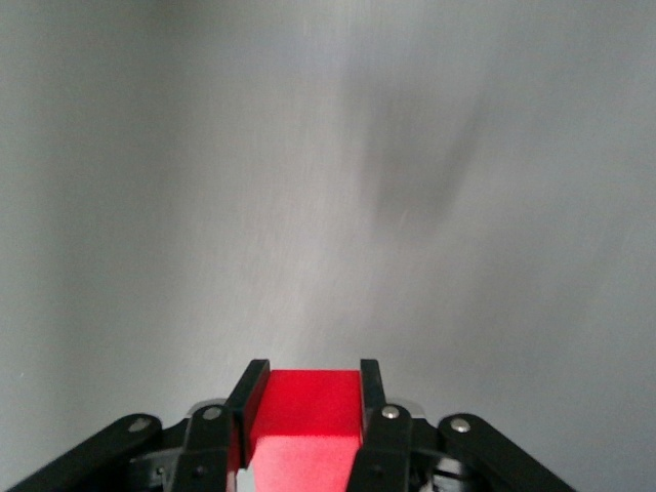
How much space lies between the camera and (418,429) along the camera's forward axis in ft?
0.382

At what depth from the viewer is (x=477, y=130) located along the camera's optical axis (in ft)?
0.715

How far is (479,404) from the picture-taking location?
0.908 ft

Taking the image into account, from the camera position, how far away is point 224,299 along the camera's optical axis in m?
0.270

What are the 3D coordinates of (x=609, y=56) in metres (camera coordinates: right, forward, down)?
(0.142, 0.200, -0.097)

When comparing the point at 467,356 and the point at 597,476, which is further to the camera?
the point at 597,476

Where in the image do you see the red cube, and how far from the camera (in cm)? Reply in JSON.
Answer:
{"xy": [305, 416], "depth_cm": 12.3}

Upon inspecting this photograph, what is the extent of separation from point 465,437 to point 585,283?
18.5 cm

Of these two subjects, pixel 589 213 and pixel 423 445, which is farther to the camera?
pixel 589 213

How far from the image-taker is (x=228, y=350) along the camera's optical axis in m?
0.284

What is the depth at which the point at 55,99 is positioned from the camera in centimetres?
23.7

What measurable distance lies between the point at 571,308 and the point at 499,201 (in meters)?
0.085

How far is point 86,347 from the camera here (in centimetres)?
29.7

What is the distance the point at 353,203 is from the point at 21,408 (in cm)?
32.4

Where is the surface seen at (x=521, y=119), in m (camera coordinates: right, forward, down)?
(0.103, 0.214, -0.070)

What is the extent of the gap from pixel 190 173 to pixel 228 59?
70 millimetres

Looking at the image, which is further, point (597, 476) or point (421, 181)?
point (597, 476)

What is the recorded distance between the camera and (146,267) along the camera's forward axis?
0.268 m
